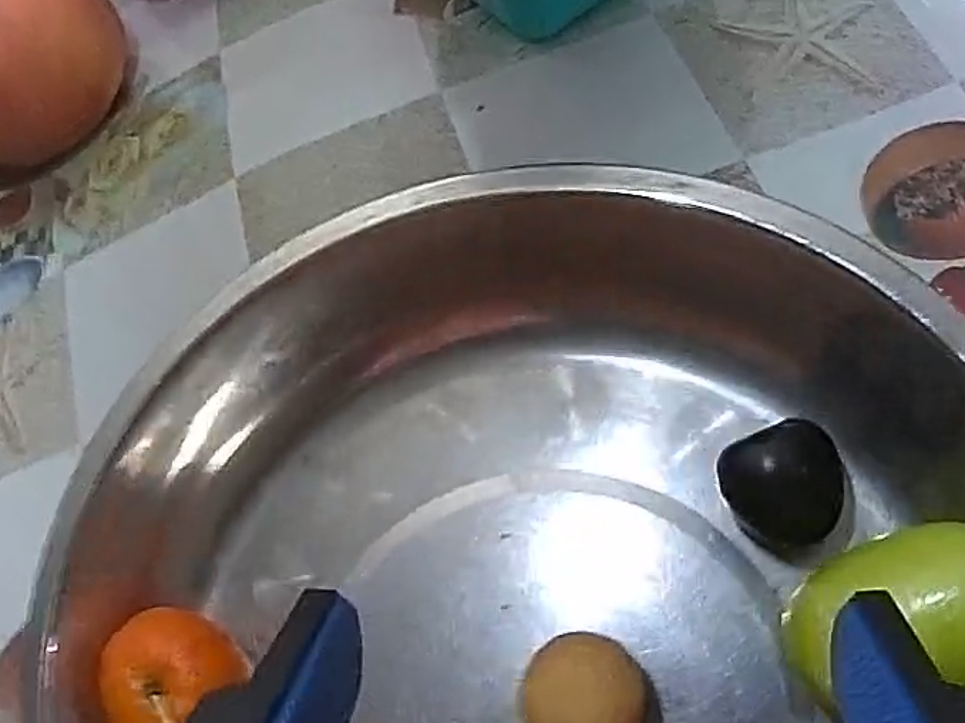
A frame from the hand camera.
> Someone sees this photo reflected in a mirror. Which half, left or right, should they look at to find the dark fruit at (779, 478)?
left
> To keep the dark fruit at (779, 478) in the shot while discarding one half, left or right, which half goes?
left
